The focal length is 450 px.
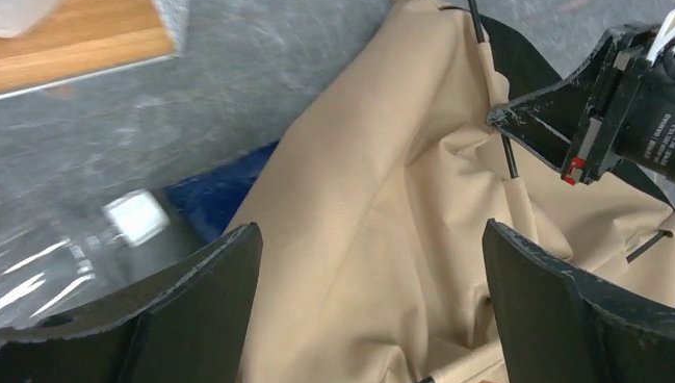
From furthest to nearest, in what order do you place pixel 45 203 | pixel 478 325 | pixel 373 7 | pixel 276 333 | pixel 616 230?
pixel 373 7
pixel 616 230
pixel 478 325
pixel 45 203
pixel 276 333

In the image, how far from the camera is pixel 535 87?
42.1cm

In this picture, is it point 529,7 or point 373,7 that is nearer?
point 373,7

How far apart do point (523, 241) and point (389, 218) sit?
0.238 m

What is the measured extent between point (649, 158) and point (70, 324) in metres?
0.295

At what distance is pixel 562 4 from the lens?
1.829 ft

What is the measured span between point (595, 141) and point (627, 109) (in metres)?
0.027

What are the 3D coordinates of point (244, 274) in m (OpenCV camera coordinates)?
(-0.026, 0.024, 0.132)

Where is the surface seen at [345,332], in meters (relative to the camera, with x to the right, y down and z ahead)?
(0.006, 0.090, 0.291)

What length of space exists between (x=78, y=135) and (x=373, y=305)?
0.242 meters

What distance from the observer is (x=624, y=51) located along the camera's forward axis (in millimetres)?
237

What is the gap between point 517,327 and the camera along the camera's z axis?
110mm

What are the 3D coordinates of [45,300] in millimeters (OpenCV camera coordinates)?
(-189, 70, 310)

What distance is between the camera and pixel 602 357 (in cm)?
6.9

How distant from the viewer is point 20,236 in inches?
12.25

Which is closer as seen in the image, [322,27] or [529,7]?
[322,27]

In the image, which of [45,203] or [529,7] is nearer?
[45,203]

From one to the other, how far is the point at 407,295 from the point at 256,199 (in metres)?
0.143

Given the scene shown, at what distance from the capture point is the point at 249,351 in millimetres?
236

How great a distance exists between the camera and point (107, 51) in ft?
1.109

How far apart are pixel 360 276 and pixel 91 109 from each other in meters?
0.229

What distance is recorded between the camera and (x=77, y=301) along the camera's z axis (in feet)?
1.036

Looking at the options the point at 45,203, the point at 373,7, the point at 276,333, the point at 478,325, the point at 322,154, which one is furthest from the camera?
the point at 373,7
